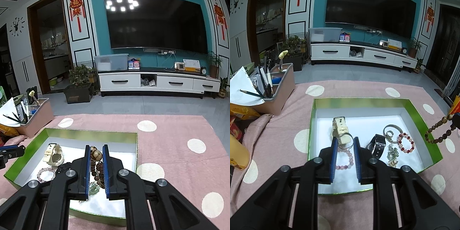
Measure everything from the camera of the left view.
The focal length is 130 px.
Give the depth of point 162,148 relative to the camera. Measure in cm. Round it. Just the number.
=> 34
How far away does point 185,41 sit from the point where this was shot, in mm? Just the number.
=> 1500
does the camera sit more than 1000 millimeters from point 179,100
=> yes
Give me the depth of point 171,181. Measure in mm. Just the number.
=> 242
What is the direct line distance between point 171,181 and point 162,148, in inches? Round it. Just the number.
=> 4
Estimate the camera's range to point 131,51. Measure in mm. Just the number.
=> 1798
